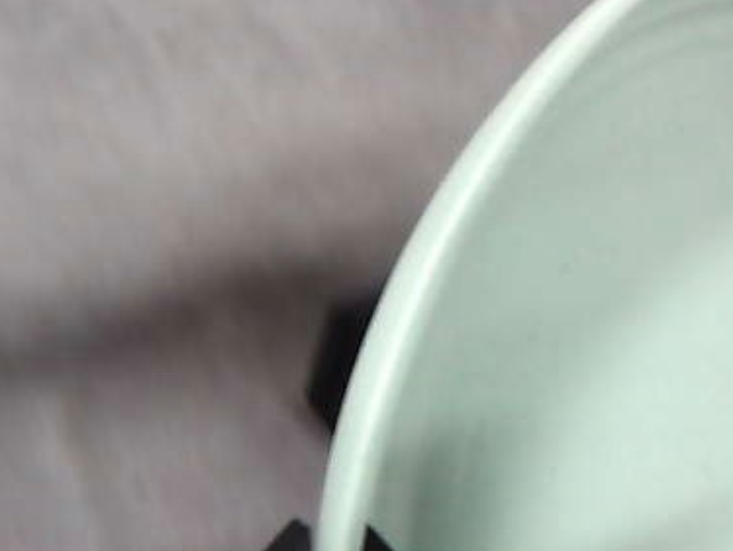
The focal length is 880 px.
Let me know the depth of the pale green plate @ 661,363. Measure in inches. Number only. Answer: 6.3
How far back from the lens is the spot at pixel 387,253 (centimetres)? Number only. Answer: 56.3
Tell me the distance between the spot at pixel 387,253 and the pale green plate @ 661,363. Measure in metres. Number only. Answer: 0.407
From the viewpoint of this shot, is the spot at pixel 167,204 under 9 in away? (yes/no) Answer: no
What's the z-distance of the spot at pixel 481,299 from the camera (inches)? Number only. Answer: 5.2
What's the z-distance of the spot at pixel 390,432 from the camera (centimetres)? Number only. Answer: 12.4
